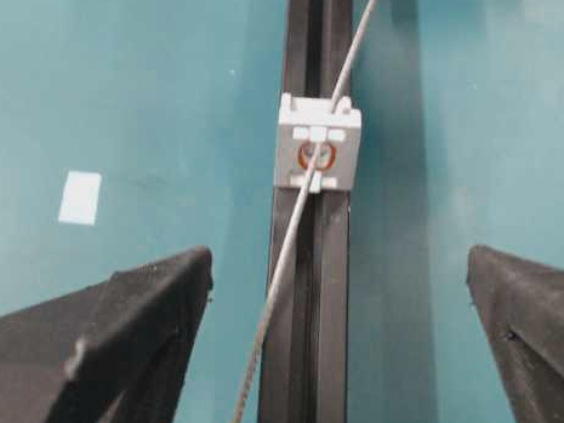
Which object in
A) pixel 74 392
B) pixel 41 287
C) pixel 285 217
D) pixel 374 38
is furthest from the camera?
pixel 374 38

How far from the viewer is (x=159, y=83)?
0.883 feet

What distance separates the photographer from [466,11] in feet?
0.95

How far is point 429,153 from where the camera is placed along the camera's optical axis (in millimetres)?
257

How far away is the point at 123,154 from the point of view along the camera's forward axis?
254 mm

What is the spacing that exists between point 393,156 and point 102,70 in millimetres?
103

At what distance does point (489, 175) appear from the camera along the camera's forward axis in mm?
253

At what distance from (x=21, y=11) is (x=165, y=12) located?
0.167 ft

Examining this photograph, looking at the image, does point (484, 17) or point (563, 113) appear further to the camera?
point (484, 17)

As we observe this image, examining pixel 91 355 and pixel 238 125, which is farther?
pixel 238 125

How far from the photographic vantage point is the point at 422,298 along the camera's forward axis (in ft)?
0.75

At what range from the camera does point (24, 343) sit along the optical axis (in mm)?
84

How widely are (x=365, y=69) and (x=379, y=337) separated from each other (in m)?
0.10

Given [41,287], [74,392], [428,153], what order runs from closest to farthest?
[74,392] < [41,287] < [428,153]

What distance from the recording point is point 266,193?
0.811 ft

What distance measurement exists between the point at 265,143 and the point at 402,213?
50 millimetres

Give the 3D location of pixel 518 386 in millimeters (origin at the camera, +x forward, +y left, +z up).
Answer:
(126, -38, -28)

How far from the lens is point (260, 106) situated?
26.5 cm

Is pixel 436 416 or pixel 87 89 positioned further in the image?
pixel 87 89

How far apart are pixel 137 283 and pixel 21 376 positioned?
0.04 m

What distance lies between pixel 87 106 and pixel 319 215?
0.339ft

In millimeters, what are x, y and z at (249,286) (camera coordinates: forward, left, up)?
(230, 10, -22)

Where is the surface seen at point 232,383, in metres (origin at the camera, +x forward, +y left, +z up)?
(0.215, 0.014, -0.047)
